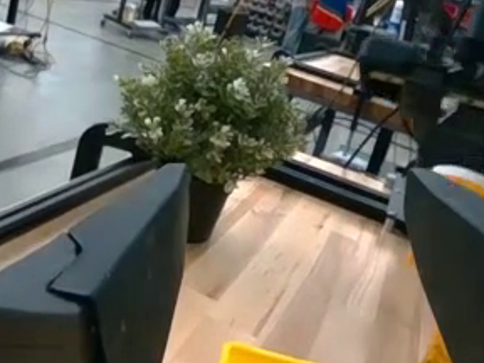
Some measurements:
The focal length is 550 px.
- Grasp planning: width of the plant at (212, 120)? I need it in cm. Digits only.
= 14.3
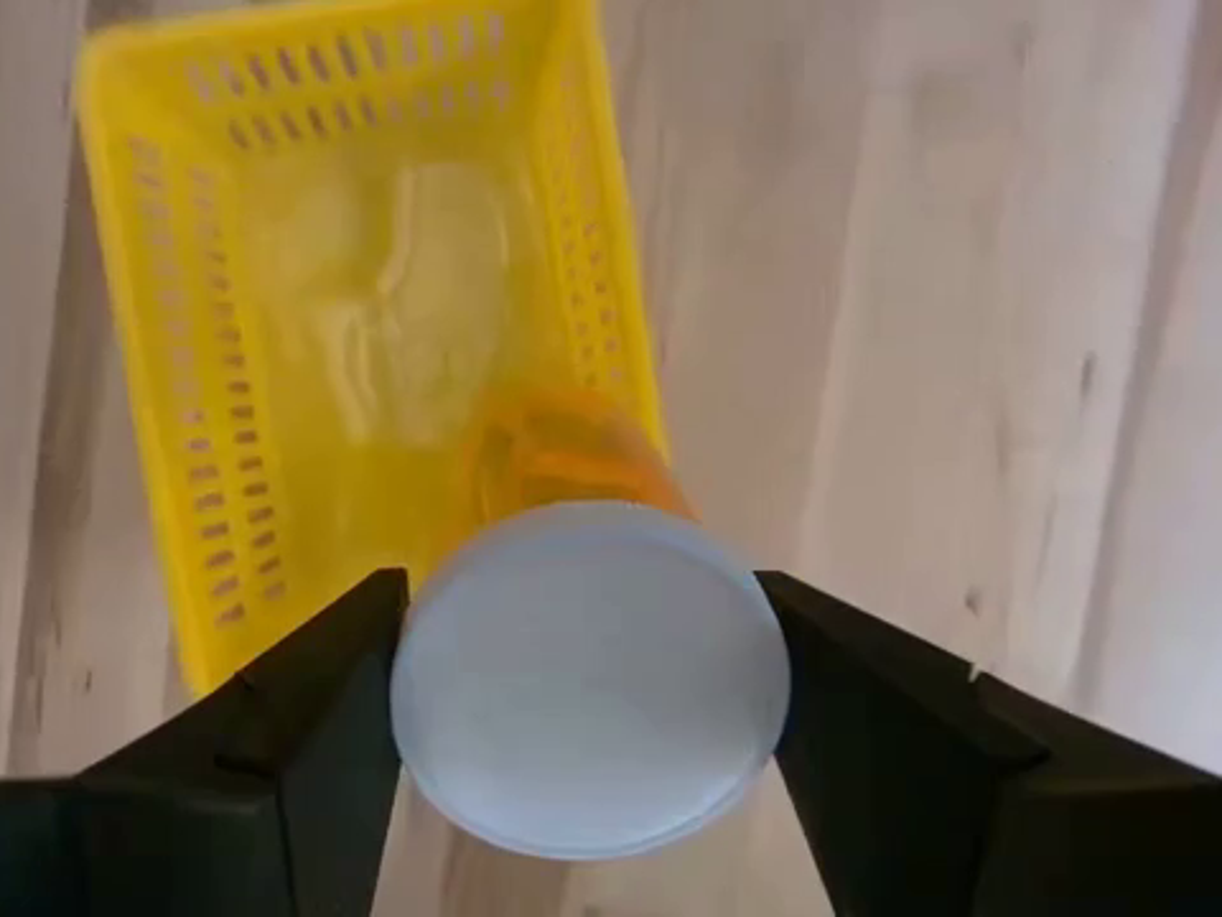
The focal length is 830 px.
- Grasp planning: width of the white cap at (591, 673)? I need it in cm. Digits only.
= 3.8
